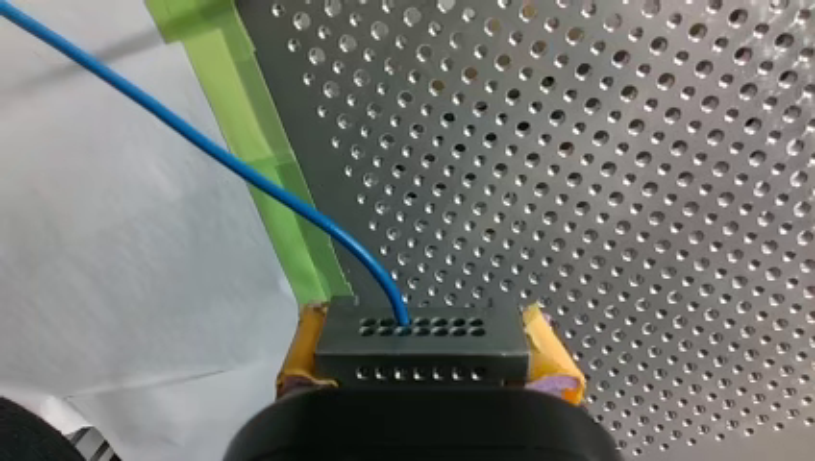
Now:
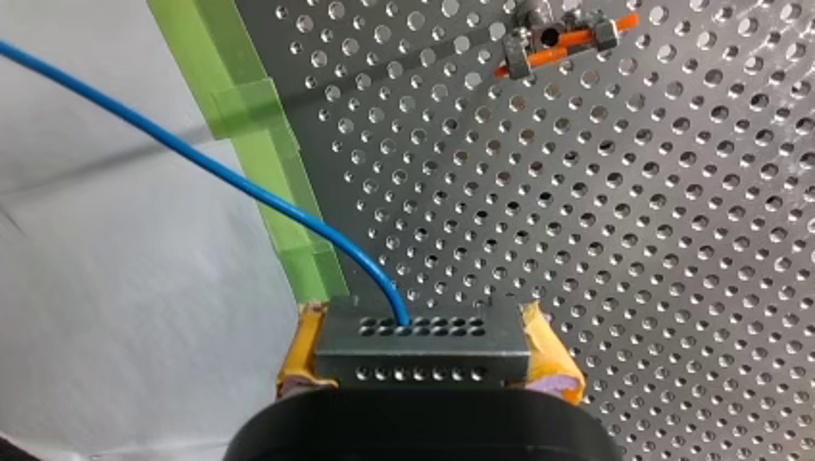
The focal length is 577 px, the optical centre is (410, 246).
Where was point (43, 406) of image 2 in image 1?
[12, 345]
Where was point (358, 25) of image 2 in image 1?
out of view
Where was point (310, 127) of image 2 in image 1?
[265, 26]
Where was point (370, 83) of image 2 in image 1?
out of view
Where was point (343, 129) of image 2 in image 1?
[299, 27]
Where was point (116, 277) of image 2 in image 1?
[74, 202]
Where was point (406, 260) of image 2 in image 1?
[373, 170]
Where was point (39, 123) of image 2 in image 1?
out of view
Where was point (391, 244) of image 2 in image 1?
[356, 154]
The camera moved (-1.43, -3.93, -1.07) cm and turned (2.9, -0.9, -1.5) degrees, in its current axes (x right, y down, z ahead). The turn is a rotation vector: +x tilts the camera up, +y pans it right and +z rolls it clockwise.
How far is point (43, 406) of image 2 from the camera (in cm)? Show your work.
Same point in image 1: (12, 345)
Lens distortion: small
With the camera's turn undone = (12, 345) rotated by (-2.9, 0.9, 1.5) degrees = (19, 364)
Disparity in y = 364 − 406 = -42 px
Pixels from centre = 364 − 246 = 118 px
Depth = (focal length × move down − pixels from centre × move ahead) ÷ disparity = (577 × (-3.93) − 118 × (-1.07)) ÷ (-42) = (-2267.61 − (-126.26)) ÷ (-42) = -2141.35 ÷ (-42) = 51.0 cm
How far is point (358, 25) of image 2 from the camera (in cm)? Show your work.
Same point in image 1: out of view, so can't triangulate
Depth ≈ 32.4 cm
